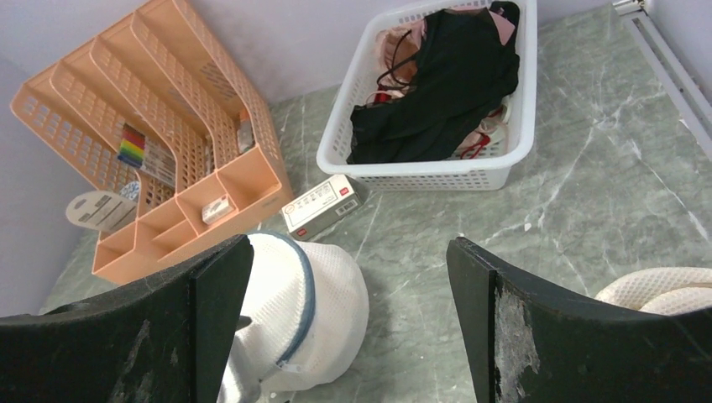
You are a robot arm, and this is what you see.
1. Can you measure the spot at x=282, y=112 to the spot at x=33, y=260, in centimeters?
approximately 59.3 cm
2. Guess how far the spot at x=657, y=18 is from the lens. Measure in centimeters.
approximately 55.0 cm
3. What's the depth of the spot at x=443, y=264 in this frame, in centimeters?
approximately 44.7 cm
4. How far into the scene is the spot at x=33, y=260, counting from the camera, in centimeters?
approximately 73.8 cm
5. Between the spot at x=560, y=96 and the spot at x=657, y=18, what's the distance, in centimeters?
approximately 21.2 cm
